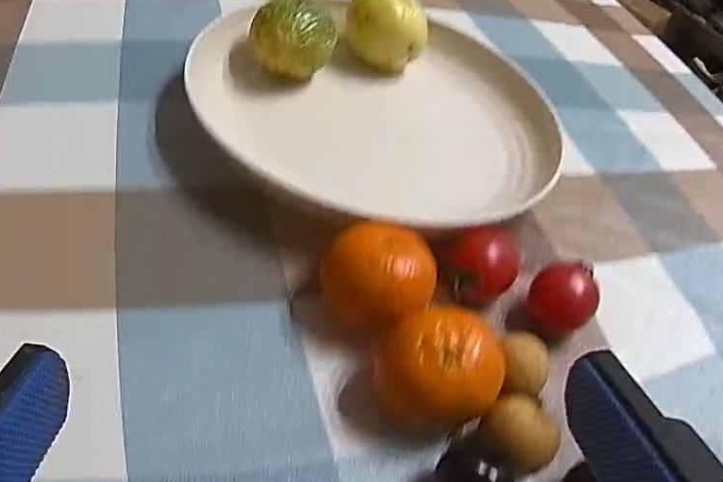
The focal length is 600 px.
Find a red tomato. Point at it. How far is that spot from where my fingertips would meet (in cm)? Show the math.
Where the fingertips would meet: pixel (314, 337), depth ~ 13.1 cm
Red tomato: pixel (480, 263), depth ~ 24.6 cm
Ahead = object depth - fingertip depth = 24.6 - 13.1 = 11.5 cm
Right of the fingertips ~ 7.0 cm
Down from the fingertips ~ 0.0 cm
Straight-line distance = sqrt(ahead**2 + right**2 + down**2) = sqrt(11.5**2 + 7.0**2 + 0.0**2) = 13.5 cm
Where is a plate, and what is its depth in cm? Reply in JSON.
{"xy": [448, 144], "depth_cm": 33.5}
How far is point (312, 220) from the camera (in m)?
0.284
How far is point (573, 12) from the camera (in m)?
0.573
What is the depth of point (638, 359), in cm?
24.3
